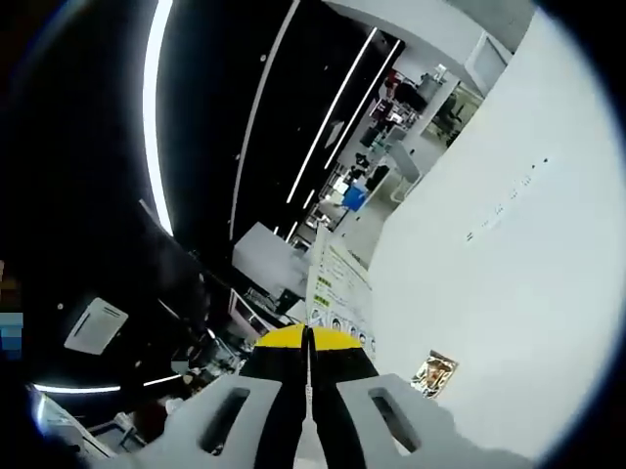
I want the depth gap: how far behind the spot at (x=154, y=223) is the spot at (x=199, y=129)? Report lengths in meters. Roughly is fine.
Answer: ~1.4m.
whats closer to the camera the spot at (x=324, y=67) or the spot at (x=179, y=196)
Answer: The spot at (x=179, y=196).
Compare the depth of the spot at (x=404, y=306) and the spot at (x=287, y=259). Which is farther?
Answer: The spot at (x=287, y=259).
the depth at the spot at (x=398, y=331)? Report lengths in meters. Roughly is fine.
Answer: ~0.4m.
How far is the spot at (x=404, y=306) to the spot at (x=324, y=67)? Report lengths in meters. Roughly is fine.
Answer: ~4.0m.
